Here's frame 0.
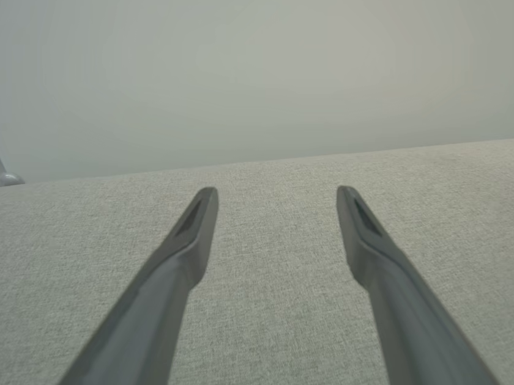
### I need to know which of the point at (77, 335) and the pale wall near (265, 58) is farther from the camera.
pale wall near (265, 58)

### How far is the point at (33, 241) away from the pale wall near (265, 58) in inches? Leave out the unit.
16.6

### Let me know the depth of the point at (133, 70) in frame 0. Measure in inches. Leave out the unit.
19.2

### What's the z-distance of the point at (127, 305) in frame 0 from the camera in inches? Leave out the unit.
2.5

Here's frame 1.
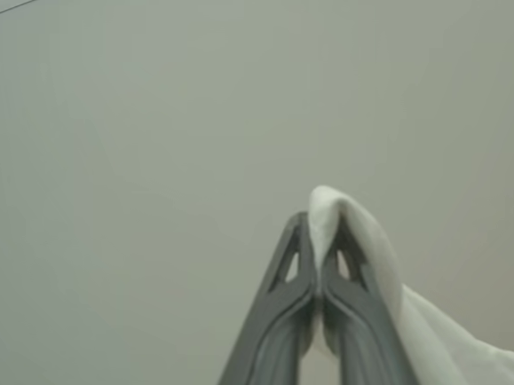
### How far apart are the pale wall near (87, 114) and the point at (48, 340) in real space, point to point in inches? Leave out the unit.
8.7

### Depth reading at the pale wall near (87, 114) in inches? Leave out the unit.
18.2

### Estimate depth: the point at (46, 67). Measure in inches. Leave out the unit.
18.7

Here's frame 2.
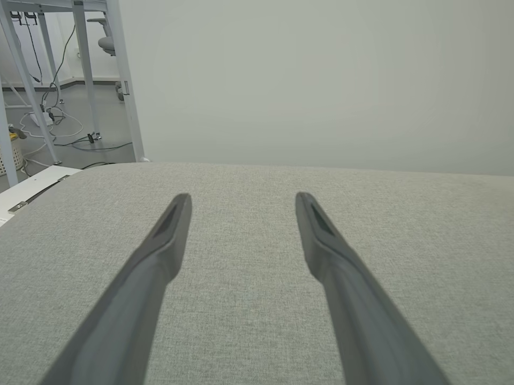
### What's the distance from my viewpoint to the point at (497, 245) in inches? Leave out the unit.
12.2

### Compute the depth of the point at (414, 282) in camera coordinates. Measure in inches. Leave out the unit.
10.2

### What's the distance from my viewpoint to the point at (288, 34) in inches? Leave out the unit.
21.7

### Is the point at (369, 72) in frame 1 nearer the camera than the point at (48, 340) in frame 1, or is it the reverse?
point at (48, 340) in frame 1

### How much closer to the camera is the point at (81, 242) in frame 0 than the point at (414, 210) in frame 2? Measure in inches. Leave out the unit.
4.4

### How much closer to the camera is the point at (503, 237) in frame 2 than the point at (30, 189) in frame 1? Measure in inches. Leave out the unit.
4.6

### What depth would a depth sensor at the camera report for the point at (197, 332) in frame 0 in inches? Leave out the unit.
7.2

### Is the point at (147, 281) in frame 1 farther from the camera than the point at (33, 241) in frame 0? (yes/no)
Yes.

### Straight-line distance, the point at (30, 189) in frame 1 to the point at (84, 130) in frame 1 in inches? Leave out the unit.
3.0

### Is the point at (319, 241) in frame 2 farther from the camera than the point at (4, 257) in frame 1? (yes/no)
No.

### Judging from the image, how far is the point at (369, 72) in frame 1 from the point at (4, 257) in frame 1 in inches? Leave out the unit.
16.3

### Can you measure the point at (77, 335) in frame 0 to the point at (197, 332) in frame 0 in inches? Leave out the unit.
2.8

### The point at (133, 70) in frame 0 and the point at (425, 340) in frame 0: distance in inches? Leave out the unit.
21.4

